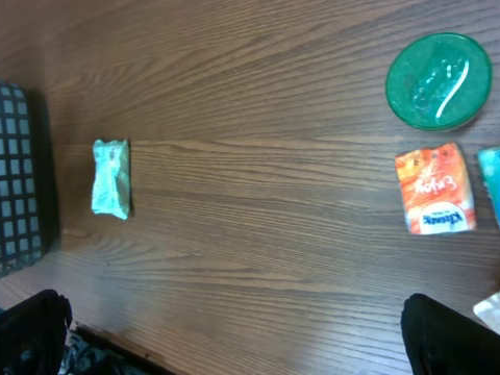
The green packet near [111, 189] from the green-lidded jar near [440, 72], distance?

46.4 centimeters.

Estimate the physical length of the green packet near [111, 189] from the picture.

11.4 centimeters.

How far into the scene is the green packet near [111, 189], counting from the camera?

53.3 centimeters.

